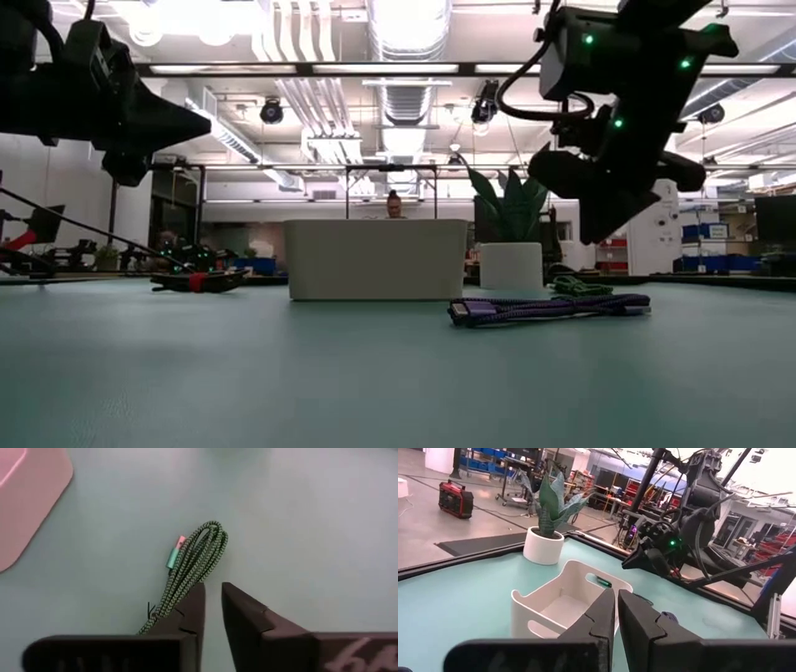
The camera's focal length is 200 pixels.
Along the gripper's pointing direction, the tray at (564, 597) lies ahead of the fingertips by 28.4 cm.
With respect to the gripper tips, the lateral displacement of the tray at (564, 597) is 8.5 cm left.
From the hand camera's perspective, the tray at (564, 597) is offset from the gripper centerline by 16.4 cm down.
